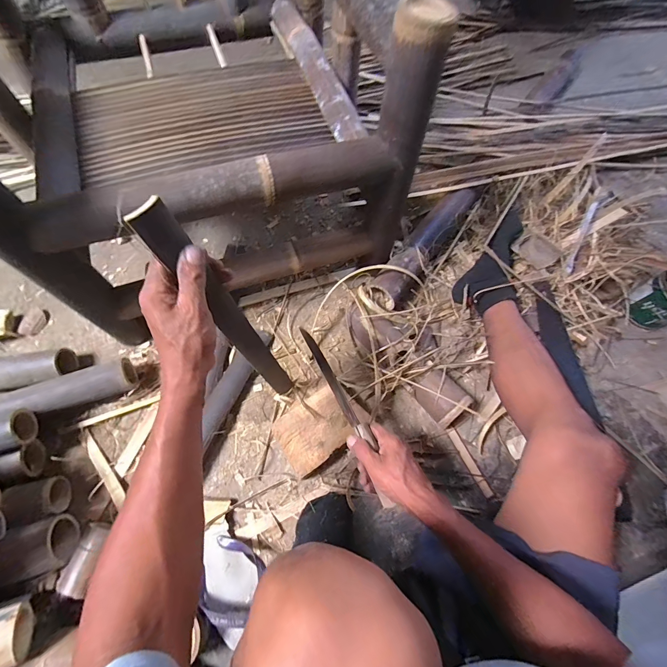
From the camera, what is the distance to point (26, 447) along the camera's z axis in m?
0.571

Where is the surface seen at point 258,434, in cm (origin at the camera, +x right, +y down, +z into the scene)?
(-14.8, 20.0, 65.9)

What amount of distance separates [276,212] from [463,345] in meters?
0.577

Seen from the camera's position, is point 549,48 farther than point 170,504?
Yes

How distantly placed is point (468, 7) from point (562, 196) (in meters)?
1.042

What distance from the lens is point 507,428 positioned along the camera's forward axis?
66.8cm

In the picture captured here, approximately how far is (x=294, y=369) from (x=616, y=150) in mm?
1099

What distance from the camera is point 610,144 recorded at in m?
0.954

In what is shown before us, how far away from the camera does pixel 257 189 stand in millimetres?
488

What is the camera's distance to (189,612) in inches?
11.57

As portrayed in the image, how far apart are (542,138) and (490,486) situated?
3.001ft

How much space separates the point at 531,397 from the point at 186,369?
0.546 meters

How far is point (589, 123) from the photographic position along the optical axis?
948mm

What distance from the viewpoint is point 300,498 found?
61.1 centimetres

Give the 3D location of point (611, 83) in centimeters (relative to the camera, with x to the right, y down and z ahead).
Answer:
(99.4, -89.2, 119.5)

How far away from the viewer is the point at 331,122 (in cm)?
55.5

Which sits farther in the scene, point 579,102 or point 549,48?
point 549,48

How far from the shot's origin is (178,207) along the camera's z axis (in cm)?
46.1

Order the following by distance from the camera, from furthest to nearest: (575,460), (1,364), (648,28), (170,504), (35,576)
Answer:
(648,28) → (1,364) → (35,576) → (575,460) → (170,504)

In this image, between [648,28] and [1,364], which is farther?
[648,28]

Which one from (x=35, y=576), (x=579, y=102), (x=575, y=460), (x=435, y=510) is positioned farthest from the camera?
(x=579, y=102)

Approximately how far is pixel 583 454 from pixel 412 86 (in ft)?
1.787

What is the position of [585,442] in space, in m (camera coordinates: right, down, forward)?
(0.356, 0.153, 0.471)
